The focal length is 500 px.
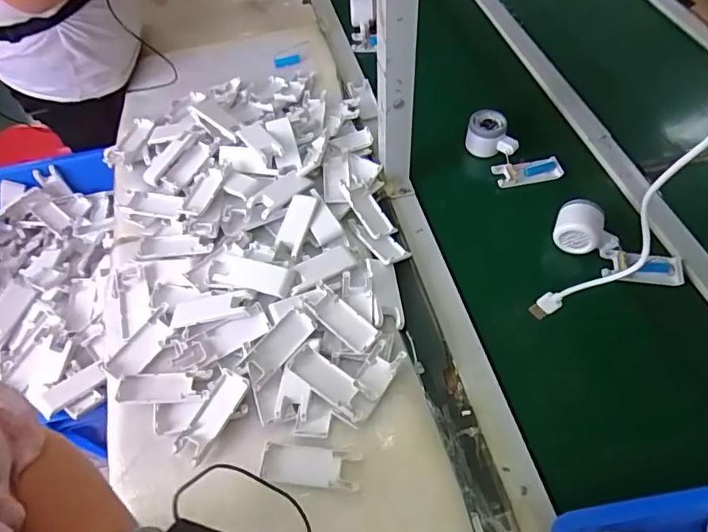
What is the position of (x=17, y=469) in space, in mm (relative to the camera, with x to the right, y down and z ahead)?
(-224, 135, 334)

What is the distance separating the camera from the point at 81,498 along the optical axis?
1.138ft

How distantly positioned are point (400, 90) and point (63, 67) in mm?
597

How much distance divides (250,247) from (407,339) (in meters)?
0.242

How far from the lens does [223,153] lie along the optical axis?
0.747m

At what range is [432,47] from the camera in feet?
2.945

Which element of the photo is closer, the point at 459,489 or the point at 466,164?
the point at 459,489

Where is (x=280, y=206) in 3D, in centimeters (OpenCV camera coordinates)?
(-10.4, -8.3, 70.7)

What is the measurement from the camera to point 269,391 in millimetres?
568

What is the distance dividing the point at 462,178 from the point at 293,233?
29.4 centimetres

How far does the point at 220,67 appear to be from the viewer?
1033 millimetres

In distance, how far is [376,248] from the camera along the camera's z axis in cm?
68.6

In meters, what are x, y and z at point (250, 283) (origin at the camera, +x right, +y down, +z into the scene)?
(-0.130, 0.021, 0.631)

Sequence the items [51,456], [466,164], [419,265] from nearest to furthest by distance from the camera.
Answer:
[51,456] < [419,265] < [466,164]

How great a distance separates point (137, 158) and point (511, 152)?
23.49 inches

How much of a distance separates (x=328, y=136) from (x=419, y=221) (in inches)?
7.82

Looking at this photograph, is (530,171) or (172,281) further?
(530,171)

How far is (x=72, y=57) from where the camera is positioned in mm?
841

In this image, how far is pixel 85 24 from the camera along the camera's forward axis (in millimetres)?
830

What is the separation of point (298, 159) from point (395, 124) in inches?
6.58

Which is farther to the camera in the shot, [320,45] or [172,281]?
[320,45]

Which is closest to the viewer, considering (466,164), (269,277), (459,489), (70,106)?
(459,489)

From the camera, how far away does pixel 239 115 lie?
823mm
